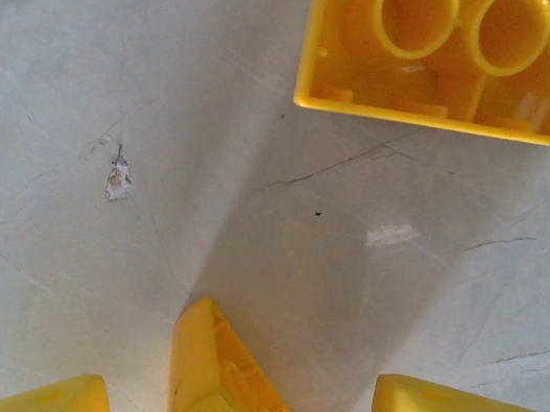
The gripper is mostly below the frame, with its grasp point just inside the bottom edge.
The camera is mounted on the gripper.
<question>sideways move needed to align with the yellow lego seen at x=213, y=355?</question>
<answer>0.005 meters to the left.</answer>
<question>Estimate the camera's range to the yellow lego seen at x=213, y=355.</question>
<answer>0.076 meters.</answer>
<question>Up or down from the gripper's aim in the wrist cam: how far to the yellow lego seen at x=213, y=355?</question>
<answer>0.020 meters up.</answer>
